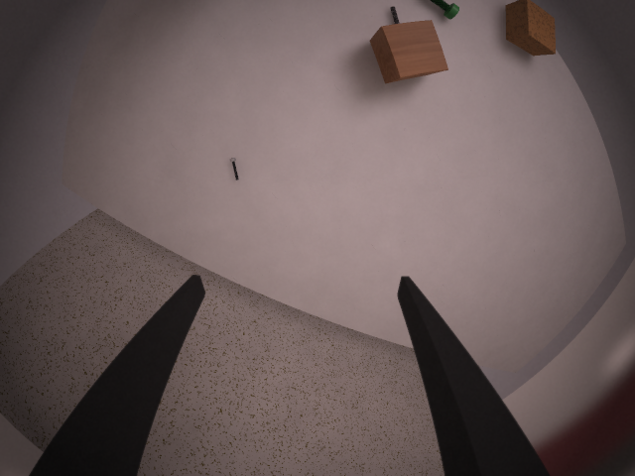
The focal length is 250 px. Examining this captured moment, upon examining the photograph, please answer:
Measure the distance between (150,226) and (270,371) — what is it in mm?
323

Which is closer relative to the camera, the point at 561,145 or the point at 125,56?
the point at 125,56

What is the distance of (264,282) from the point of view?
1.221 ft

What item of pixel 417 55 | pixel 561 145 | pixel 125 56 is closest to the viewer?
pixel 417 55

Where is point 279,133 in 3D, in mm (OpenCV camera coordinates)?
(-44, -121, 270)

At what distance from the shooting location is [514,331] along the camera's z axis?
1.544 feet

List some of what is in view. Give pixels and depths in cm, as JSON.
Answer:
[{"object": "bolt", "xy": [234, 168], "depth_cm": 28.3}, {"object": "cube", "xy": [408, 51], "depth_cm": 17.7}]

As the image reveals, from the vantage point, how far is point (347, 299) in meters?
0.39

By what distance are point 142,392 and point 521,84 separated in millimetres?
465

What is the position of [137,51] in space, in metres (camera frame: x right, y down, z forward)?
(-0.238, -0.247, 0.200)

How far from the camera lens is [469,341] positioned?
1.537 feet

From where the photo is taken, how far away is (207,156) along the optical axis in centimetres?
28.0

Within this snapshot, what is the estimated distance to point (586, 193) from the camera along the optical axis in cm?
29.0

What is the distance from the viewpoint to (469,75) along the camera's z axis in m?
0.23

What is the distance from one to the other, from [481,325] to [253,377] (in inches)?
18.92

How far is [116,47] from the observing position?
190 millimetres

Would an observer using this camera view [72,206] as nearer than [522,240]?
No

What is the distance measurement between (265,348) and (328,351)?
153 mm
